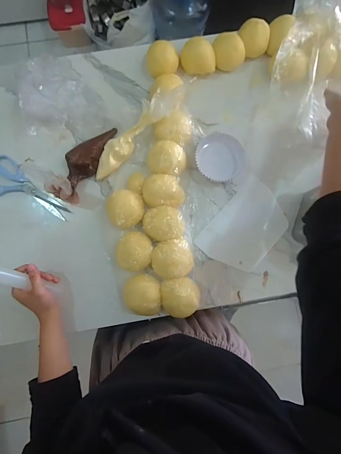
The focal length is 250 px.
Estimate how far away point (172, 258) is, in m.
0.475
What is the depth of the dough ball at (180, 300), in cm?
49.4
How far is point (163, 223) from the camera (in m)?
0.480
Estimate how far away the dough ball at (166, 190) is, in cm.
50.9
